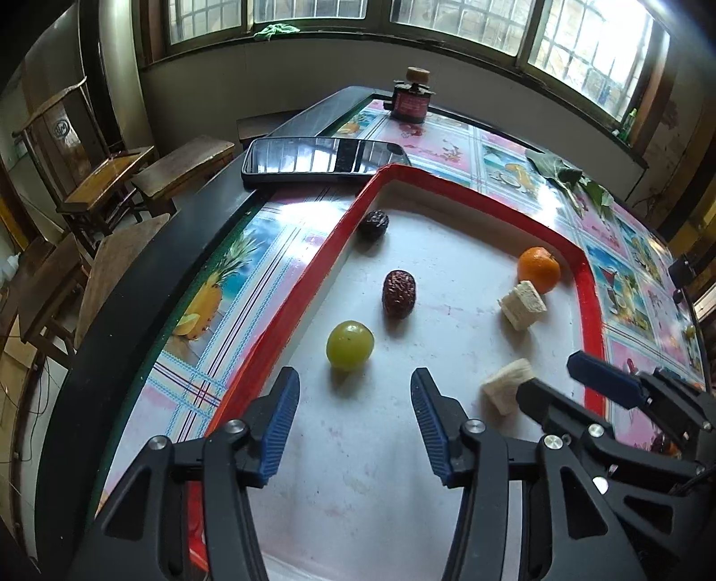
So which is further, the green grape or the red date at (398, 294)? the red date
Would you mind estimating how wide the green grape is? 0.023 m
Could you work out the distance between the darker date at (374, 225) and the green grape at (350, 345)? 0.094 m
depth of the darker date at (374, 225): 0.188 m
